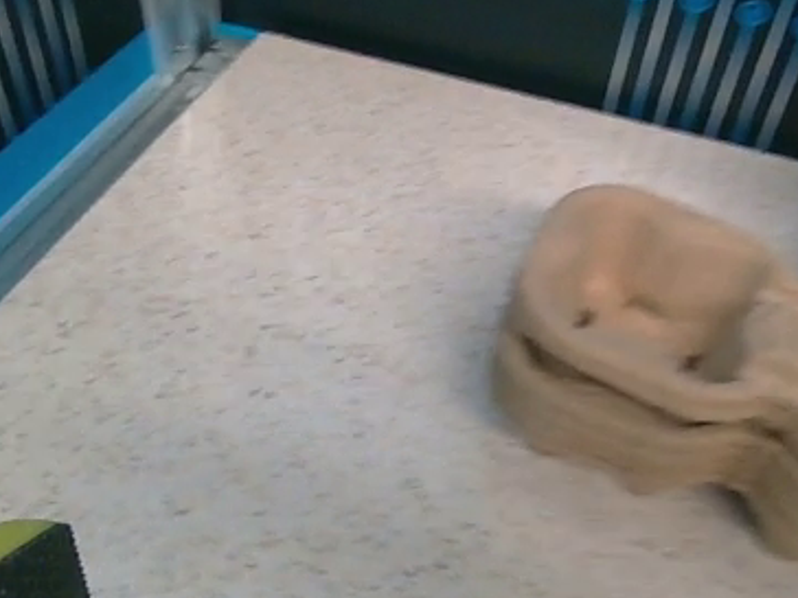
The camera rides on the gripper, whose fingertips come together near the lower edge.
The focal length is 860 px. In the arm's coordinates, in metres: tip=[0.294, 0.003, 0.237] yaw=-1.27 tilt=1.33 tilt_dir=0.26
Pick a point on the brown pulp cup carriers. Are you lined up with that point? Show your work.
Brown pulp cup carriers: pixel (781, 391)
Spot straight below the gripper: below the image
Gap right in the image ≈ 0.123 m
Gap up in the image ≈ 0.153 m
Image right, in the arm's axes = (cos(yaw), sin(yaw)) = (cos(-1.27), sin(-1.27)) = (0.296, -0.955)
Image up, in the arm's axes = (-sin(yaw), cos(yaw)) = (0.955, 0.296)
Move = gap right × image right + gap up × image up = 0.123 × (0.296, -0.955) + 0.153 × (0.955, 0.296) = (0.183, -0.072) m
New position = tip + move = (0.294, 0.003) + (0.183, -0.072) = (0.477, -0.069) m
Distance to move = √(0.183² + (-0.072)²) = 0.197 m
Lined up (within 0.02 m)? 0.197 ≥ 0.02, so no
